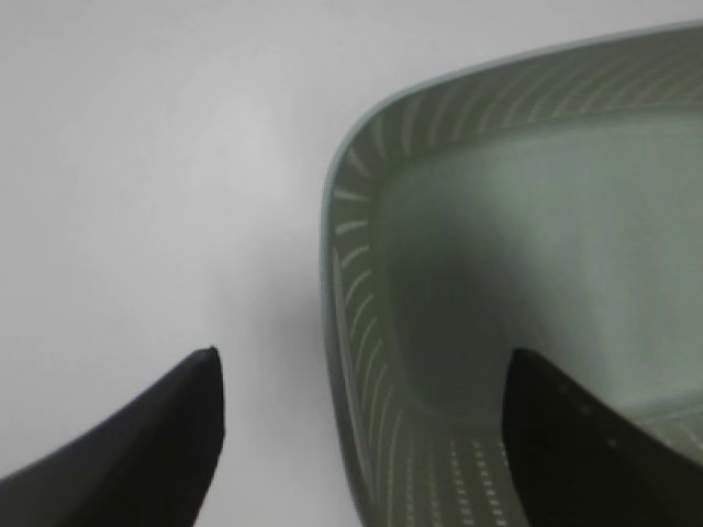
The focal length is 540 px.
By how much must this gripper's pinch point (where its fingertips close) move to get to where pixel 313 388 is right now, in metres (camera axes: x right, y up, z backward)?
(-0.020, -0.028, -0.113)

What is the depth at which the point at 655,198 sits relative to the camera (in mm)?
222

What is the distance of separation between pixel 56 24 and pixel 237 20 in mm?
77

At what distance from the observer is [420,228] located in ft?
0.738

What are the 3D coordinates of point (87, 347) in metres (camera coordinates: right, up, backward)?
(-0.117, -0.043, -0.237)

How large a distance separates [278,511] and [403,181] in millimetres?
154

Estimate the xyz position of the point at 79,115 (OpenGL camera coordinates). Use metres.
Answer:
(-0.117, 0.056, -0.231)

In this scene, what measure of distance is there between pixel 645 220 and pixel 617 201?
0.014 metres

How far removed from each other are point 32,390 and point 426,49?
225 mm

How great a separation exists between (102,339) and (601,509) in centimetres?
21.5

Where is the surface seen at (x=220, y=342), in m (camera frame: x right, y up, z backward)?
(-0.058, -0.041, -0.234)

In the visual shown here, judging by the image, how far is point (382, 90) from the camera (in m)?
0.224

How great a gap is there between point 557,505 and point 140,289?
0.192 meters

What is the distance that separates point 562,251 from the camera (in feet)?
0.737

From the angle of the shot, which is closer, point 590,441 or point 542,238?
point 590,441

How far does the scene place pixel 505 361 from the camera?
22.8 centimetres

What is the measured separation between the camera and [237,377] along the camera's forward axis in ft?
0.770

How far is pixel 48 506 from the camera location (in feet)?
0.205

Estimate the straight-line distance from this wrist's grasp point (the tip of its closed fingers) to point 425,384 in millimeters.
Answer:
117

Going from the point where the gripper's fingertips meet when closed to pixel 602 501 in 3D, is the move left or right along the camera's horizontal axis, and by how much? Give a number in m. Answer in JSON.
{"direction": "right", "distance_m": 0.033}

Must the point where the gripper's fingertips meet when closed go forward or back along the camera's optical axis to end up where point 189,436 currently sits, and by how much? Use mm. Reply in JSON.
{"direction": "back", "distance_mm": 22}

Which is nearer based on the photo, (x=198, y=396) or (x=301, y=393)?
(x=198, y=396)

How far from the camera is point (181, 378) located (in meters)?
0.099

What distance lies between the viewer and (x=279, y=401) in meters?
0.234
